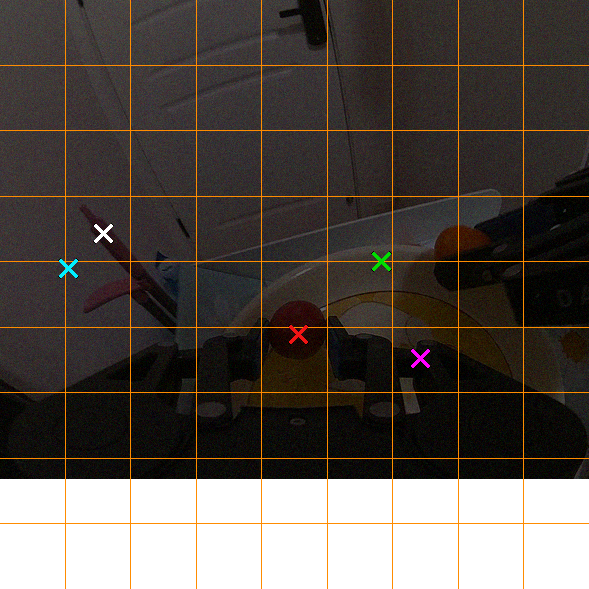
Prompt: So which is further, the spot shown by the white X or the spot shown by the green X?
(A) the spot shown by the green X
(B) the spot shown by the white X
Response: B

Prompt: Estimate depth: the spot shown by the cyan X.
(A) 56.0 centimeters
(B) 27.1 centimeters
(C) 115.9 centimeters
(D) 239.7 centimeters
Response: A

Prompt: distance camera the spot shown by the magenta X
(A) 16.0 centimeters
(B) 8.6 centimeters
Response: B

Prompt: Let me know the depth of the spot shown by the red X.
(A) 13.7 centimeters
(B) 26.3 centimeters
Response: A

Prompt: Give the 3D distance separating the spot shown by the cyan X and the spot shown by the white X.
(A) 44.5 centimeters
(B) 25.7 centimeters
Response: A

